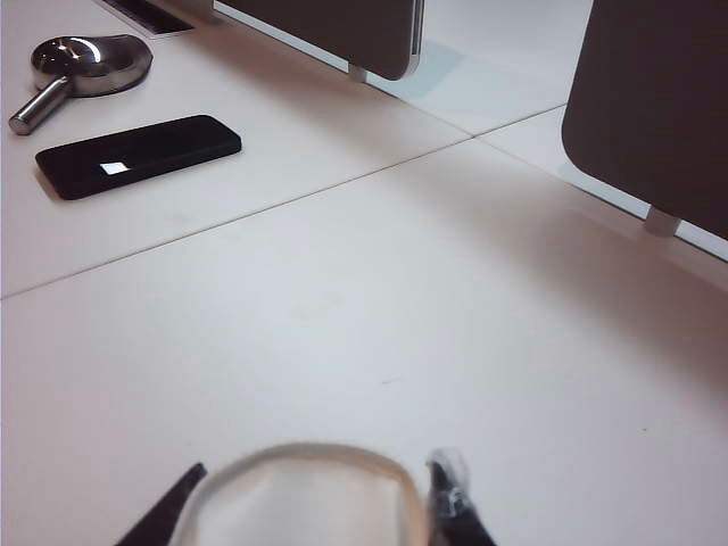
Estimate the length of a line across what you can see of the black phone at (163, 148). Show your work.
Real span ≈ 16.1 cm
Edges: (47, 178), (232, 132)
Span in the image = √((232 - 47)² + (178 - 132)²) = 191 px
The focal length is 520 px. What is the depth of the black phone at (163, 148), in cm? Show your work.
Distance = focal length × real span / span in the image = 520 × 16.1 / 191 = 43.8 cm
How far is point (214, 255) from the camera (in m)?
0.369
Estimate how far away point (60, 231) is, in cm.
38.6
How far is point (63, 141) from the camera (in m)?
0.498
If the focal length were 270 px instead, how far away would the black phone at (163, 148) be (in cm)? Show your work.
Distance = focal length × real span / span in the image = 270 × 16.1 / 191 = 22.8 cm
